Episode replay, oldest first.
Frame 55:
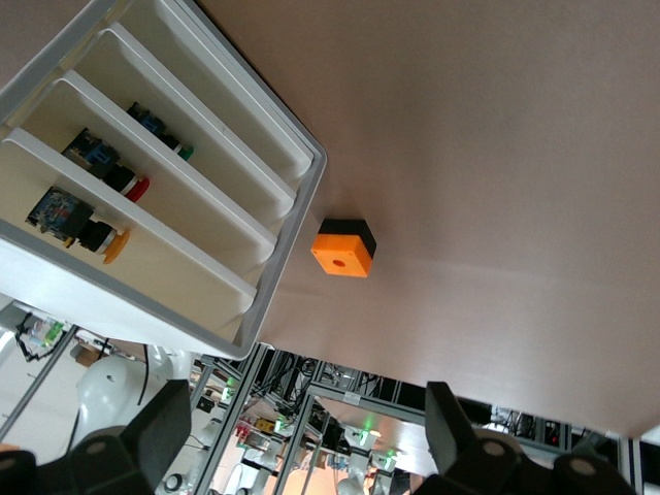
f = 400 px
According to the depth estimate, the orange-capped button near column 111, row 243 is 0.376 meters from the camera.
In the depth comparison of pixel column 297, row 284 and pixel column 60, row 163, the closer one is pixel column 60, row 163.
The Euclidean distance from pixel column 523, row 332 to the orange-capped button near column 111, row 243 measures 0.734 meters.
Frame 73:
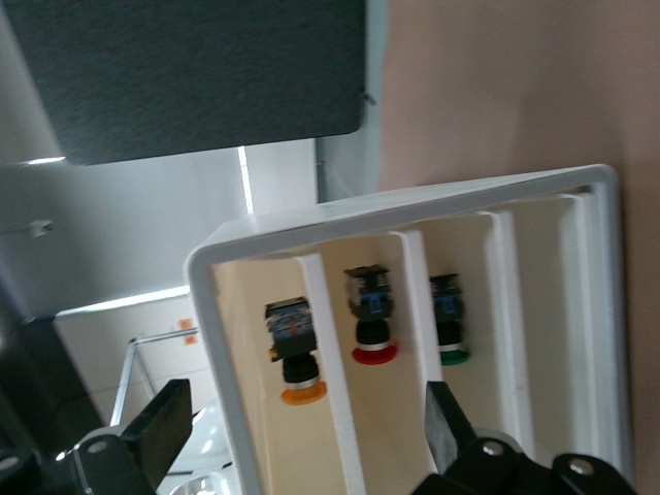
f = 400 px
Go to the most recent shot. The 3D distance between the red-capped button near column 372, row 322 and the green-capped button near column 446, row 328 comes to 0.071 meters.
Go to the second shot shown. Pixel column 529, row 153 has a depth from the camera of 0.362 meters.
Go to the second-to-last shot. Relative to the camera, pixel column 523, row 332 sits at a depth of 0.785 meters.
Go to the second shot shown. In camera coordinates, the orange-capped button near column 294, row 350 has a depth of 0.301 meters.
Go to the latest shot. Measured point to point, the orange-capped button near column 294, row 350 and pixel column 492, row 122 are 0.299 meters apart.
